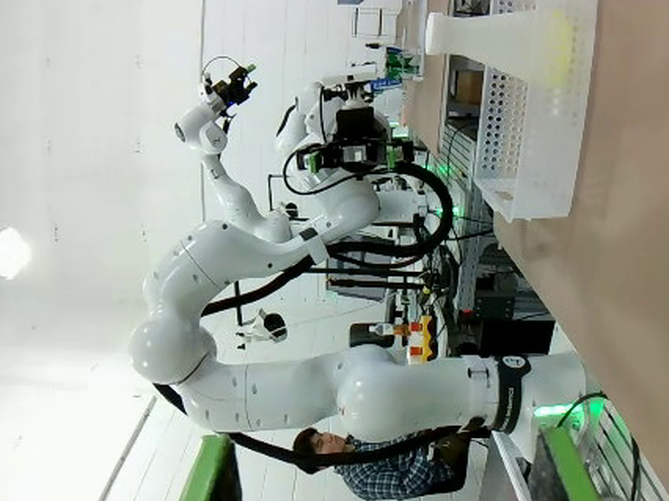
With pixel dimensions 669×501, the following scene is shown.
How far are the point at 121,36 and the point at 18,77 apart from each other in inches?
39.48

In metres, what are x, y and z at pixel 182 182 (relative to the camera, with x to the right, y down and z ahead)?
(-1.247, -0.563, 4.551)

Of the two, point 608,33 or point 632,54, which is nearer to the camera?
point 632,54

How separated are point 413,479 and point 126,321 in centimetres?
309.8

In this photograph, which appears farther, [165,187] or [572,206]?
[165,187]

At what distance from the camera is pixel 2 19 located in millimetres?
4017

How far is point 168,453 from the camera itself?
3.139 meters

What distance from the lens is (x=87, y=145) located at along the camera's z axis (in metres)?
4.372

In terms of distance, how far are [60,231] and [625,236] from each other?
4.827 metres

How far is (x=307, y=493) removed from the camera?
9.643 ft

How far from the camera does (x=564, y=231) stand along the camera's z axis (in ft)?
2.104

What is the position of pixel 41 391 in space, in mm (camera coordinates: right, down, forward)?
(-2068, 952, 3539)

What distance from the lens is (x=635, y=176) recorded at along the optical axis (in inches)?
18.56

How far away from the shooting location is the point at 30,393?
350.5cm

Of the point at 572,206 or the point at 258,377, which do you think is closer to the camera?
the point at 572,206

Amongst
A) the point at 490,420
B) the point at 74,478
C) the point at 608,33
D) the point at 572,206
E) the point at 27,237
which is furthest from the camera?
the point at 27,237

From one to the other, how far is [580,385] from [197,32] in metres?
4.133

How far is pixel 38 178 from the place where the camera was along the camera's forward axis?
4396 millimetres

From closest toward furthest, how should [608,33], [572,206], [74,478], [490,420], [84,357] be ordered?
[608,33]
[572,206]
[490,420]
[74,478]
[84,357]

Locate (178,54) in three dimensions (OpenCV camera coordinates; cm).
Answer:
(-123.9, -155.7, 420.8)

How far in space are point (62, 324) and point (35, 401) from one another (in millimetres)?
1138

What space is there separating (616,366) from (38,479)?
10.493ft

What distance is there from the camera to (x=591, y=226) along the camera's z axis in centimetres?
56.5
